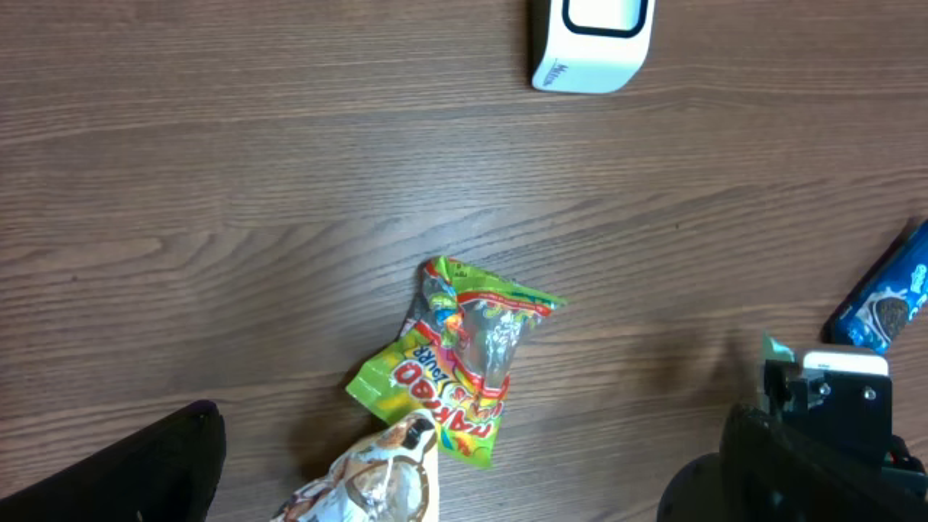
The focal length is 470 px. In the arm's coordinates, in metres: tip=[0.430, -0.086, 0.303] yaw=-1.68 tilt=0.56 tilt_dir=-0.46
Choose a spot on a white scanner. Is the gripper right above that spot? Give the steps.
White scanner: at (590, 34)
Going straight down, the gripper lands at: (387, 325)
Gap right in the picture ~ 0.151 m
Gap up in the picture ~ 0.234 m
Picture right, in the arm's axes = (cos(yaw), sin(yaw)) = (cos(-1.68), sin(-1.68)) = (-0.109, -0.994)
Picture up, in the arm's axes = (-sin(yaw), cos(yaw)) = (0.994, -0.109)
Move = gap right * picture right + gap up * picture up = 0.151 * (-0.109, -0.994) + 0.234 * (0.994, -0.109) = (0.216, -0.176) m
Target = tip + move = (0.430, -0.086) + (0.216, -0.176) = (0.646, -0.262) m
Length of the move = sqrt(0.216**2 + (-0.176)**2) = 0.279 m
Lined up (within 0.02 m)? 0.279 >= 0.02, so no
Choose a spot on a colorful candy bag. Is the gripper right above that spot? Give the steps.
Colorful candy bag: at (440, 370)
Going straight down, the gripper lands at: (387, 325)
Gap right in the picture ~ 0.039 m
Gap up in the picture ~ -0.033 m
Picture right, in the arm's axes = (cos(yaw), sin(yaw)) = (cos(-1.68), sin(-1.68)) = (-0.109, -0.994)
Picture up, in the arm's axes = (-sin(yaw), cos(yaw)) = (0.994, -0.109)
Move = gap right * picture right + gap up * picture up = 0.039 * (-0.109, -0.994) + (-0.033) * (0.994, -0.109) = (-0.037, -0.035) m
Target = tip + move = (0.430, -0.086) + (-0.037, -0.035) = (0.393, -0.121) m
Length of the move = sqrt((-0.037)**2 + (-0.035)**2) = 0.051 m
Lined up (within 0.02 m)? 0.051 >= 0.02, so no
